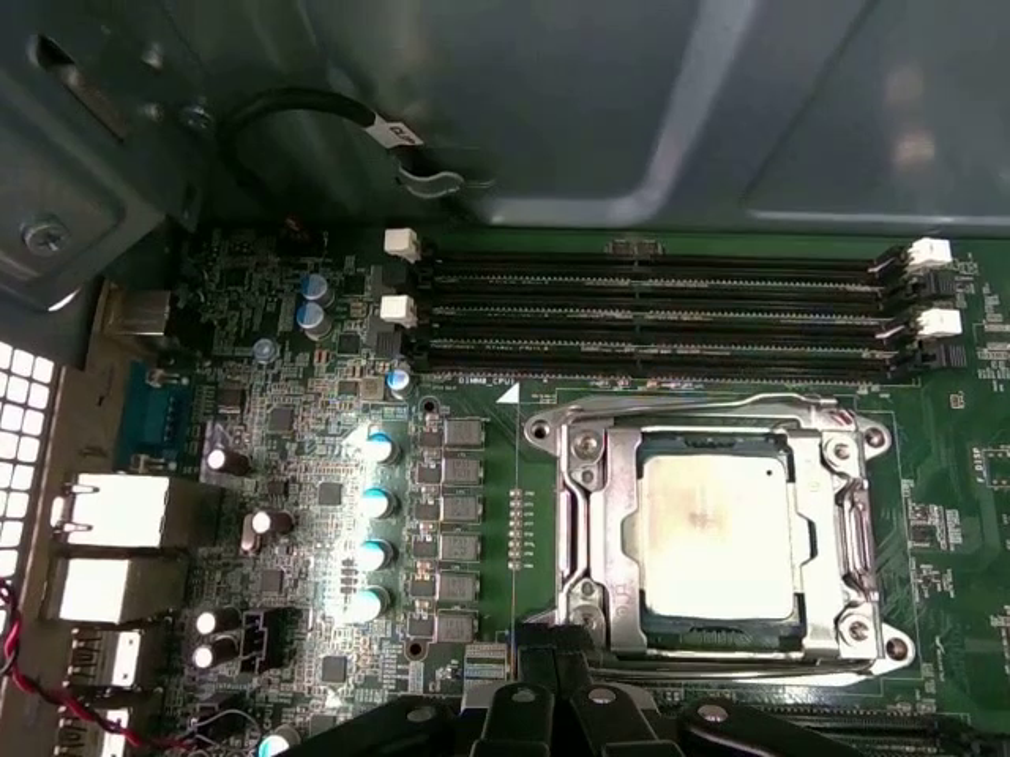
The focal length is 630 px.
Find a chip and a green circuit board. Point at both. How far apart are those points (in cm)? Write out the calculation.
Chip: pixel (464, 432), depth ≈ 17.3 cm
Green circuit board: pixel (941, 484), depth ≈ 17.2 cm
Difference across the image ≈ 13.4 cm
Depth difference = 17.3 − 17.2 = 0.1 cm
Distance = √(difference across the image² + depth difference²) = √(13.4² + 0.1²) = 13.4 cm
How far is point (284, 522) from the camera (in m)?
0.170
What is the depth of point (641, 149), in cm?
16.1
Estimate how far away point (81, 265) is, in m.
0.136
